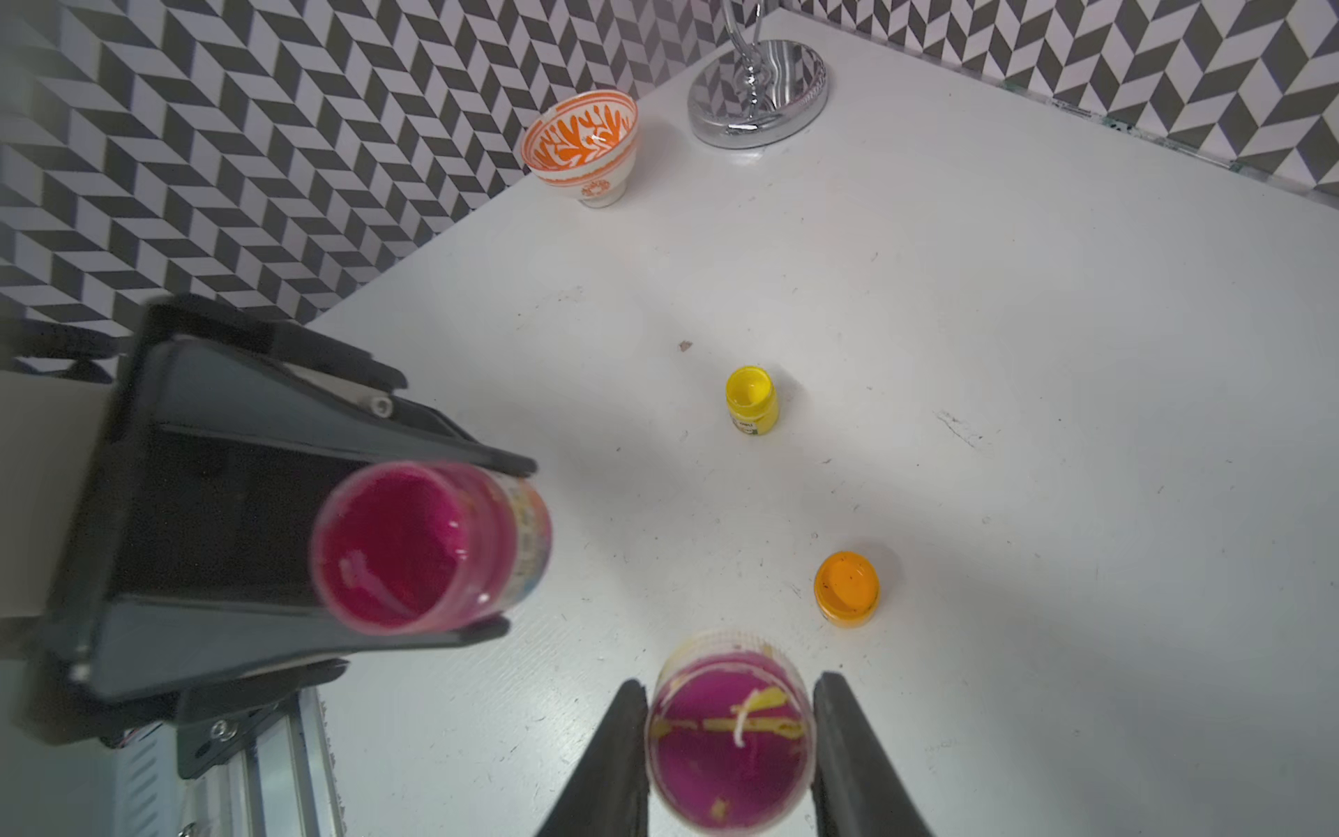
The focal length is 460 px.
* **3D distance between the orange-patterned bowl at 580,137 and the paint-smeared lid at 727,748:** 52.0 cm.
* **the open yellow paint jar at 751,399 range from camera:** 31.1 cm.
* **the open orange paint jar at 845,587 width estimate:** 3.3 cm.
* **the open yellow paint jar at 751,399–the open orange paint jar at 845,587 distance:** 12.5 cm.
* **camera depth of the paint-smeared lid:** 9.0 cm.
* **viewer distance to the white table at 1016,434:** 29.3 cm.
